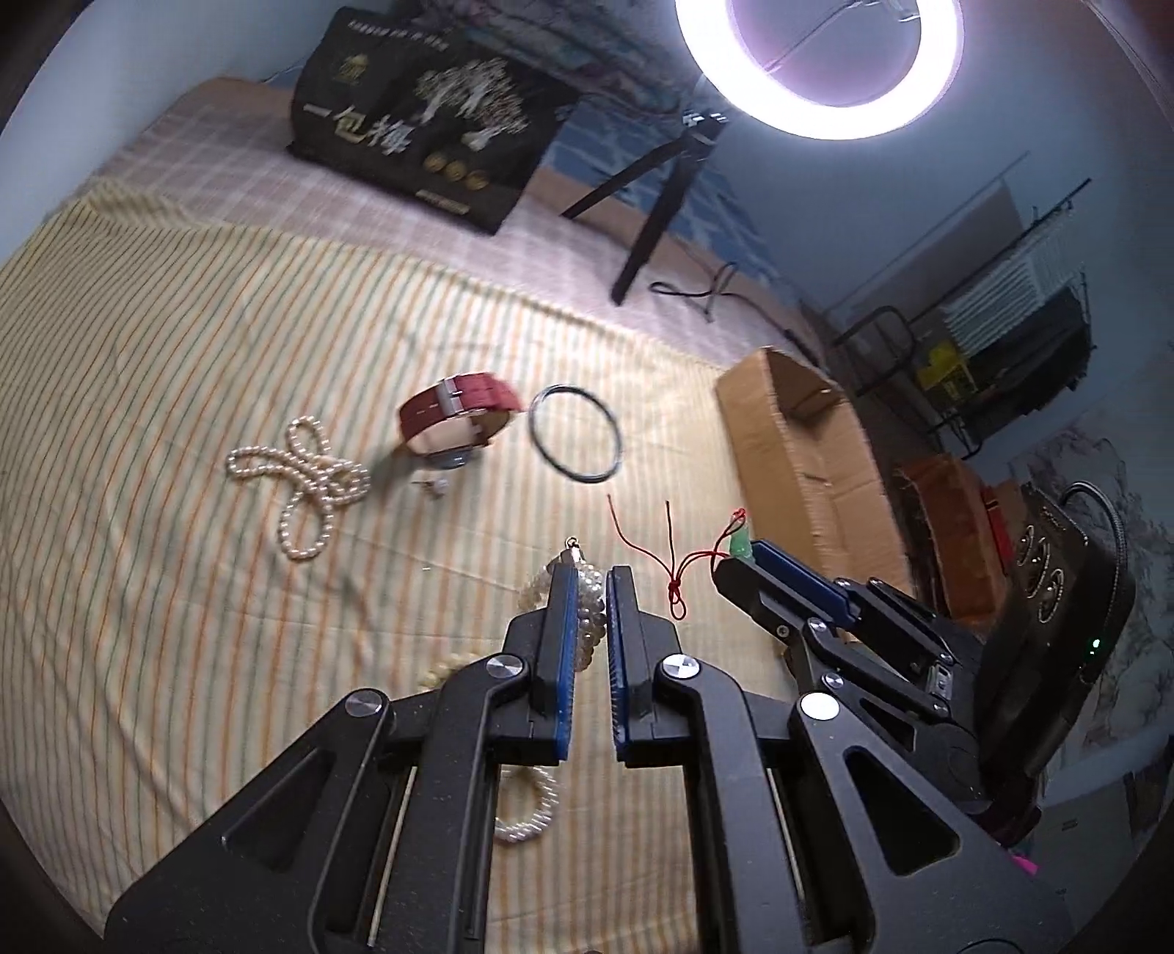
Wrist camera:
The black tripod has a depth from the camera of 313 mm.
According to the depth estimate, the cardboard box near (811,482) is 425 mm from the camera.
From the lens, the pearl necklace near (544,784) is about 180 mm away.
